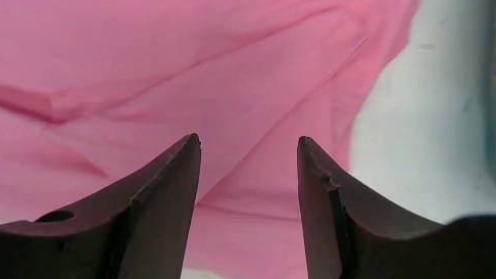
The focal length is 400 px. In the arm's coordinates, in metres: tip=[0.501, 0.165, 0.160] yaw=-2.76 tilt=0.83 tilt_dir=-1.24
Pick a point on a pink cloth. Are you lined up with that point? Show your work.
Pink cloth: at (106, 34)
Going straight down, the gripper lands at: (245, 113)
Offset right in the image ≈ -0.093 m
Offset up in the image ≈ 0.055 m
Image right, in the arm's axes = (cos(yaw), sin(yaw)) = (cos(-2.76), sin(-2.76)) = (-0.928, -0.372)
Image up, in the arm's axes = (-sin(yaw), cos(yaw)) = (0.372, -0.928)
Move = offset right × image right + offset up × image up = -0.093 × (-0.928, -0.372) + 0.055 × (0.372, -0.928) = (0.107, -0.016) m
New position = tip + move = (0.501, 0.165) + (0.107, -0.016) = (0.608, 0.149) m
Distance to move = √(0.107² + (-0.016)²) = 0.108 m
Lined up (within 0.02 m)? 0.108 ≥ 0.02, so no
